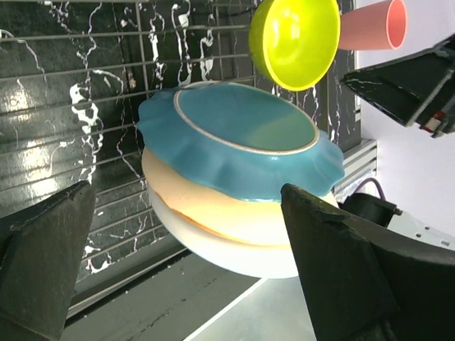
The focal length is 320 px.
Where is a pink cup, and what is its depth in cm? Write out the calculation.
Location: (375, 26)
Endpoints: (372, 4), (372, 49)
Size in pixels = 49 - 4 = 45 px
Physical size: about 7.1 cm
Depth = focal length * physical size / size in pixels = 320 * 7.1 / 45 = 50.5 cm
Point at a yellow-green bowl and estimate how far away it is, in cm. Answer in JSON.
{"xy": [295, 25], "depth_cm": 36.0}
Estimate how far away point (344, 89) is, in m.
0.640
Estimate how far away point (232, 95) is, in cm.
33.6
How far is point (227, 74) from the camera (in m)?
0.437
